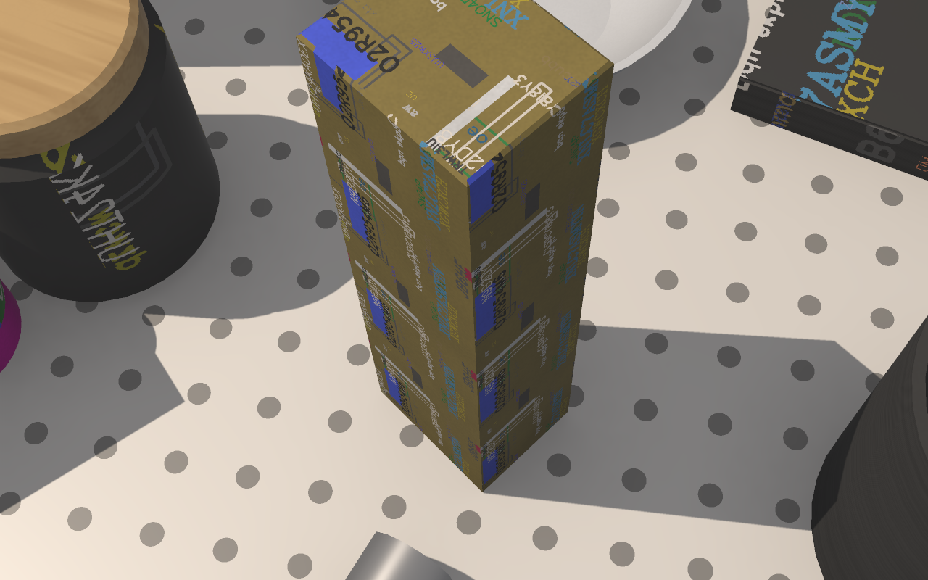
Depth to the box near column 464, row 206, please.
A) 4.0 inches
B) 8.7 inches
B
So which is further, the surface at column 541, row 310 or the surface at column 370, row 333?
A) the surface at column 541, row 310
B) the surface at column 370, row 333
B
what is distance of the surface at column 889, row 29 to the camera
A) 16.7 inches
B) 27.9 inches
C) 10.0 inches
A
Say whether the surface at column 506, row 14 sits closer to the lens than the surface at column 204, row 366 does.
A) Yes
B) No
A
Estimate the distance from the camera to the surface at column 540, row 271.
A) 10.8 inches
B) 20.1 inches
A
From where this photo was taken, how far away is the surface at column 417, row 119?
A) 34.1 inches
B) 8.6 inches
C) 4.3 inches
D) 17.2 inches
B
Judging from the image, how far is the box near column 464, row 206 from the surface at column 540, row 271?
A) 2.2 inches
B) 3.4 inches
A
